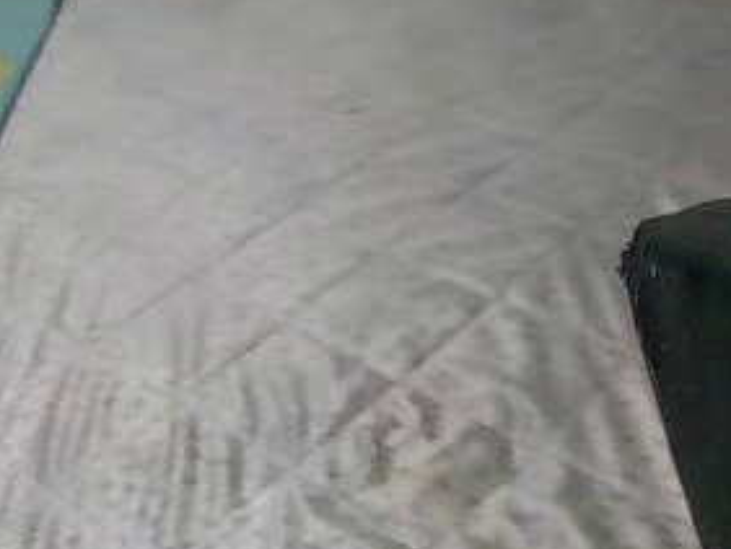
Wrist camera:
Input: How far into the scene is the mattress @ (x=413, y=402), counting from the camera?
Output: It's roughly 64.4 centimetres from the lens.
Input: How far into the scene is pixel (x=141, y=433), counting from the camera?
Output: It's roughly 64.3 centimetres from the lens.
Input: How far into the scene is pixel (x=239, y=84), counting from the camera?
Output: It's roughly 100.8 centimetres from the lens.
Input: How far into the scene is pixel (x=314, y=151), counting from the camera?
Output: It's roughly 88.8 centimetres from the lens.
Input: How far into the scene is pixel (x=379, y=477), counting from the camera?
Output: It's roughly 60.1 centimetres from the lens.
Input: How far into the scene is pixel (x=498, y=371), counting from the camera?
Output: It's roughly 66.0 centimetres from the lens.
